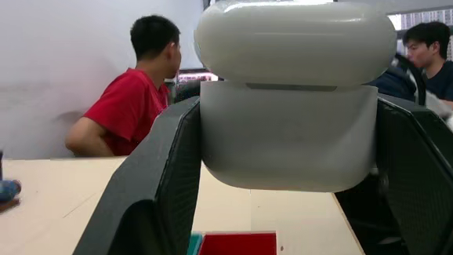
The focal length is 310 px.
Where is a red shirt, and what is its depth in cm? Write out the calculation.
Position in the image: (131, 103)
Opposite edges: (104, 138), (151, 81)
Span in the image = sqrt((151 - 104)^2 + (138 - 81)^2) = 74 px
Actual span: about 23.1 cm
Depth = focal length * actual span / span in the image = 310 * 23.1 / 74 = 96.8 cm
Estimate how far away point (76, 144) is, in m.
0.915
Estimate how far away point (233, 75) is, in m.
0.083
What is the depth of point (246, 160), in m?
0.087
